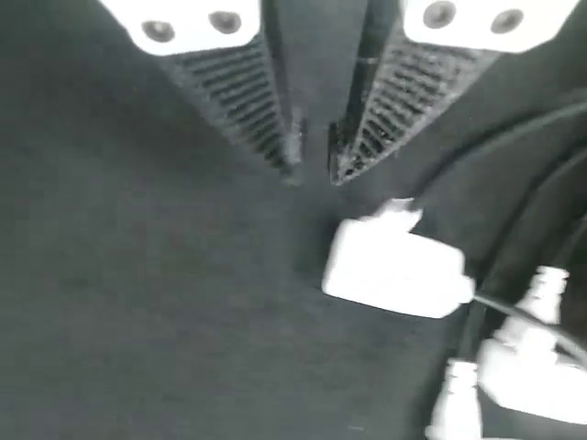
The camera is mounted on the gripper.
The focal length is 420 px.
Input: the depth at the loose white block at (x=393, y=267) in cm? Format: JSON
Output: {"result_cm": 15.7}
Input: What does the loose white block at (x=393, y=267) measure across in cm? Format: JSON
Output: {"result_cm": 5.3}
